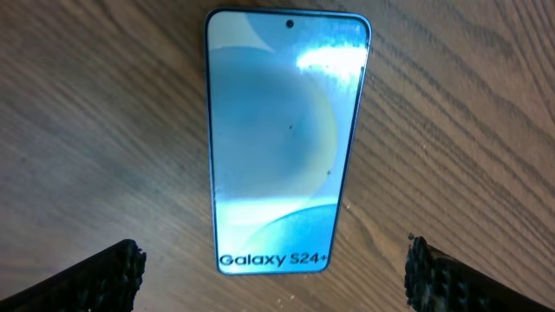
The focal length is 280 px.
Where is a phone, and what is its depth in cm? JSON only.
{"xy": [288, 55], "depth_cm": 13.0}
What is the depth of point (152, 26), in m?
0.13
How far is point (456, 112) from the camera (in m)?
0.16
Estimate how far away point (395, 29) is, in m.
0.14
